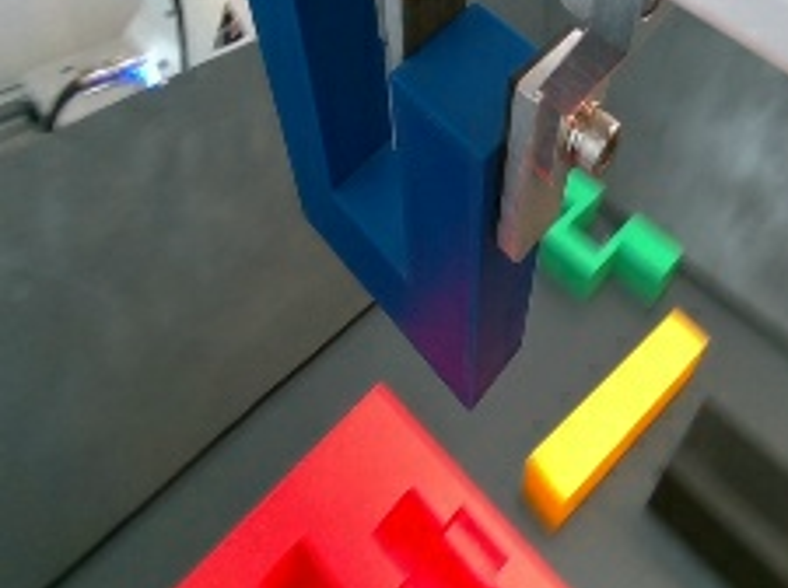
Report the longest visible dimension of the long yellow bar @ <586, 446>. Answer in m. Return JSON. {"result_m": 0.208}
How far does the blue block @ <415, 218> lie from the point of view of this shot? Answer in m. Return JSON. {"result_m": 0.158}
Estimate the real-world distance between the blue block @ <415, 218> and the green block @ <642, 257>. Answer in m. Return JSON. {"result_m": 0.467}
Seen from the camera, which is farther off, the long yellow bar @ <586, 446> or the green block @ <642, 257>? Return JSON. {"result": "green block"}
